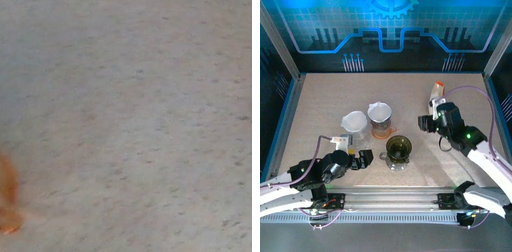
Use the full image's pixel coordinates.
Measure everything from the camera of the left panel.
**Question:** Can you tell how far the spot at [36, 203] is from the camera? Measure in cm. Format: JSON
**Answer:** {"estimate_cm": 35.6}

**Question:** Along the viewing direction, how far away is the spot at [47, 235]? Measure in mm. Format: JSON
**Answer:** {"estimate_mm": 341}

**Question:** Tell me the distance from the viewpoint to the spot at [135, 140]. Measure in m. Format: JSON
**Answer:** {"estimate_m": 0.373}

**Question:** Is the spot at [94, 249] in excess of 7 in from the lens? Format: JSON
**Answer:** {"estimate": true}

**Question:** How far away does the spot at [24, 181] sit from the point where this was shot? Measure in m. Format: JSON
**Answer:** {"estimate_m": 0.368}

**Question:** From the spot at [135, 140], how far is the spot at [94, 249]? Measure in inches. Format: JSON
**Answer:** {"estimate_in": 4.0}

